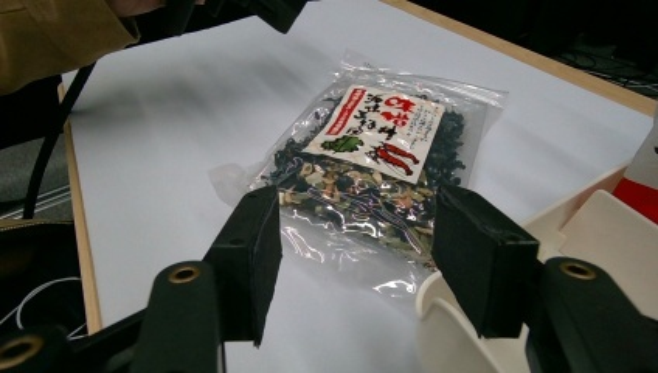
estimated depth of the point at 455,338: 12.5 centimeters
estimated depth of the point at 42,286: 31.2 centimeters
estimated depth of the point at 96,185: 31.1 centimeters
